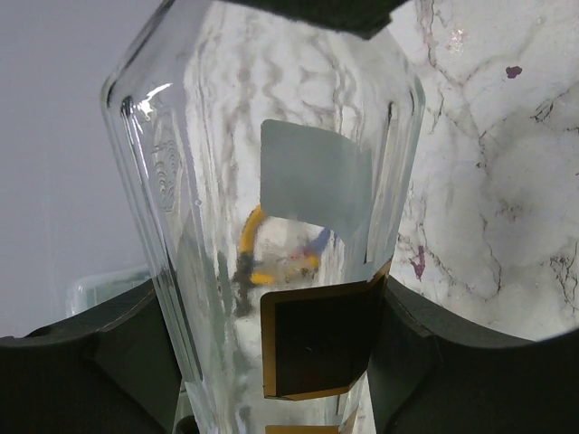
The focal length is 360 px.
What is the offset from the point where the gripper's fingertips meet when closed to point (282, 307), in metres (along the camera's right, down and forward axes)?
(0.004, 0.003, -0.059)

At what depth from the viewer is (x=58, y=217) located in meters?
0.58

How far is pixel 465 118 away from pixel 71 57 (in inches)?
24.63

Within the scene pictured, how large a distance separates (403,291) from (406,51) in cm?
24.7

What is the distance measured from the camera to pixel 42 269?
563 mm

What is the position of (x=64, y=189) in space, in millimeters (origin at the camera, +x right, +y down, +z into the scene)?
(-376, -53, 580)

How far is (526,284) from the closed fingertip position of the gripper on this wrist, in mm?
171

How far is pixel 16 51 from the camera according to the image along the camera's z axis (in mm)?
542

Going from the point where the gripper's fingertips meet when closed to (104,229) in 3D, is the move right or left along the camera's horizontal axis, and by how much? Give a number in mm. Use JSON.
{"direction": "left", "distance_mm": 321}

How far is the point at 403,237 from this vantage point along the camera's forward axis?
29.5cm

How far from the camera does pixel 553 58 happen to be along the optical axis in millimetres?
205

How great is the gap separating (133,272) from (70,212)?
0.713 feet

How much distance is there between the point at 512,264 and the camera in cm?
22.7

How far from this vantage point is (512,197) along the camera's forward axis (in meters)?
0.23

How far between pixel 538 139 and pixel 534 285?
0.09 meters

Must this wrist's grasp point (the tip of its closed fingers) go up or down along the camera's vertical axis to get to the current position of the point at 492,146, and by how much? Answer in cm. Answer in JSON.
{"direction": "up", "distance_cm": 6.8}

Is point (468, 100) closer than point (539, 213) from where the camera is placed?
No

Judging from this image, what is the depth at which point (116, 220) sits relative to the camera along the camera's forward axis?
0.62 meters

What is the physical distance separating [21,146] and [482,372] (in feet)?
2.24

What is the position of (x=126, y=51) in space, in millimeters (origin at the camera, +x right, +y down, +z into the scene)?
(-298, -306, 630)

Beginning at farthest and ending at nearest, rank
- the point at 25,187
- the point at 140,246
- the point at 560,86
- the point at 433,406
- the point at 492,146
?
the point at 140,246 > the point at 25,187 > the point at 492,146 > the point at 560,86 > the point at 433,406

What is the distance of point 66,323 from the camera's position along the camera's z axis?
3.16 inches

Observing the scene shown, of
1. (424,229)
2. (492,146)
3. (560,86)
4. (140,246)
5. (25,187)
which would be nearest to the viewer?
(560,86)

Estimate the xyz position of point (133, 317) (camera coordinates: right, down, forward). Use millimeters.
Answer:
(-39, 24, 86)

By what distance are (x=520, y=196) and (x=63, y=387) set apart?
0.813ft

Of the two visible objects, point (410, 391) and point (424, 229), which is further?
point (424, 229)
